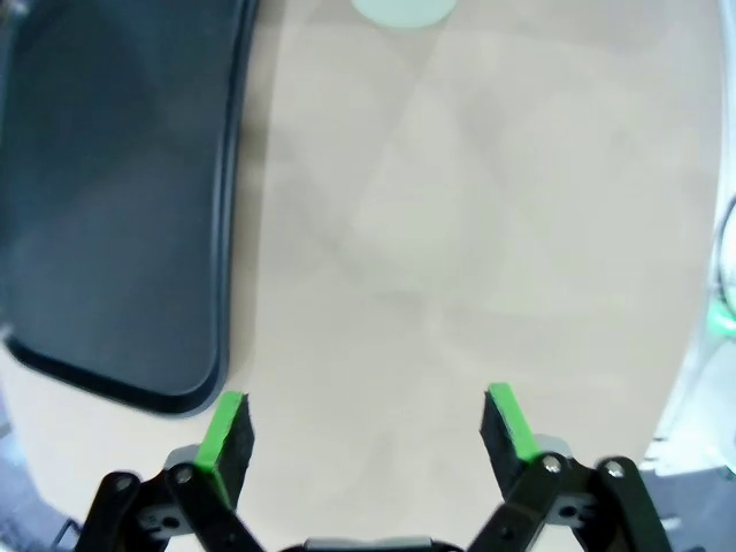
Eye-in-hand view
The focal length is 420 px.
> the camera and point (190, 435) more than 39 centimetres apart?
no
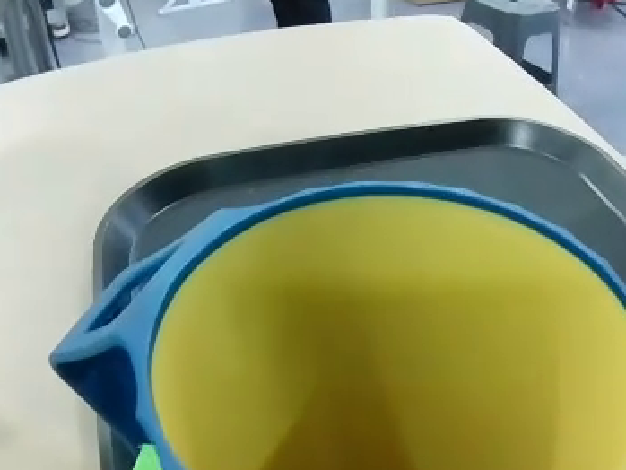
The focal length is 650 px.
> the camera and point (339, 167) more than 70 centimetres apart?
no
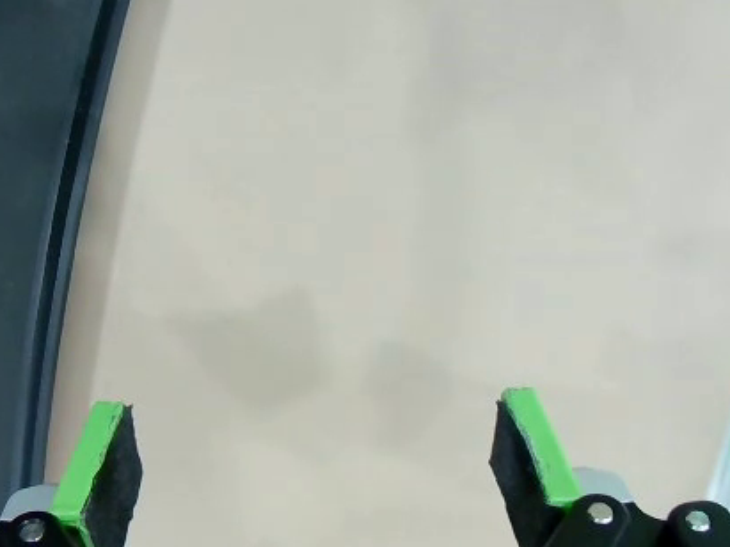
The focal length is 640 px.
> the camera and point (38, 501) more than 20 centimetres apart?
no
